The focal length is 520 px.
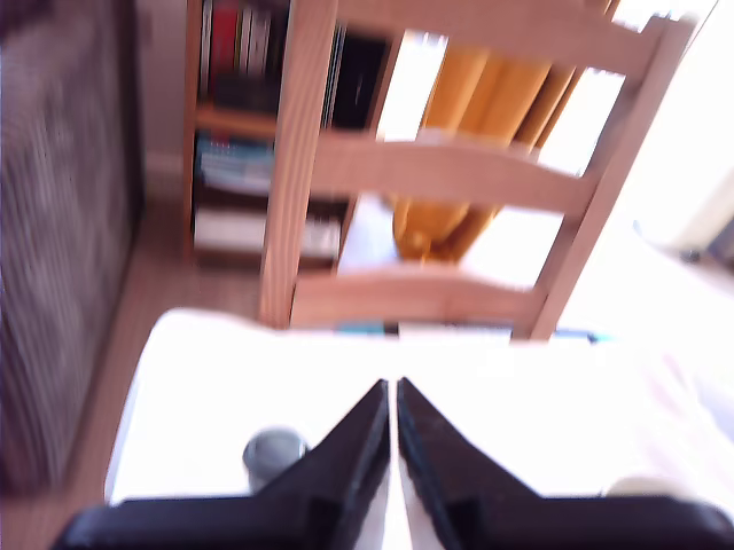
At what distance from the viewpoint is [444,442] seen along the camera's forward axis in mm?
96

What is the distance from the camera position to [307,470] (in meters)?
0.087

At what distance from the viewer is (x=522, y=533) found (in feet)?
0.172

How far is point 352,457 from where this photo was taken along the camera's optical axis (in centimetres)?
9.1

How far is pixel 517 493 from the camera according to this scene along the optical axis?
77 millimetres

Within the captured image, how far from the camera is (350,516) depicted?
0.078 m

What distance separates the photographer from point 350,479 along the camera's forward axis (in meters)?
0.084

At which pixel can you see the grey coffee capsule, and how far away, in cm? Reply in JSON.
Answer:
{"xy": [273, 455], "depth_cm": 29.7}

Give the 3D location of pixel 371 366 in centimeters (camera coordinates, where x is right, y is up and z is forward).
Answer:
(0.0, -7.6, 42.4)

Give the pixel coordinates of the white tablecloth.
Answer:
(231, 379)

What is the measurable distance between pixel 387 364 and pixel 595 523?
1.242 ft

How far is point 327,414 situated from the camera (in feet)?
1.238

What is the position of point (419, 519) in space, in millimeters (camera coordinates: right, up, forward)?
(9, -45, 95)

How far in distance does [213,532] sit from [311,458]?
0.124 ft

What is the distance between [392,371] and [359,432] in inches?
12.91
